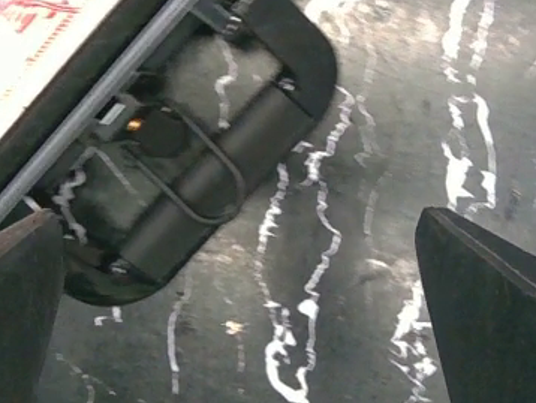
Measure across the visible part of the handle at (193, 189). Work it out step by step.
Real size ~ 13.1 cm
Edge pixels: (116, 304), (308, 20)
Size in pixels = sqrt((308 - 116)**2 + (304 - 20)**2) = 343 px
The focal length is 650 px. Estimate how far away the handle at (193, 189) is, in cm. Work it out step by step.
Depth = focal length * real size / size in pixels = 650 * 13.1 / 343 = 24.8 cm
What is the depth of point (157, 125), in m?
0.24
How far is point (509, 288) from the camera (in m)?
0.10
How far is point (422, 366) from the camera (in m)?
0.27
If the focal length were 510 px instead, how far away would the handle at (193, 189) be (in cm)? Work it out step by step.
Depth = focal length * real size / size in pixels = 510 * 13.1 / 343 = 19.5 cm
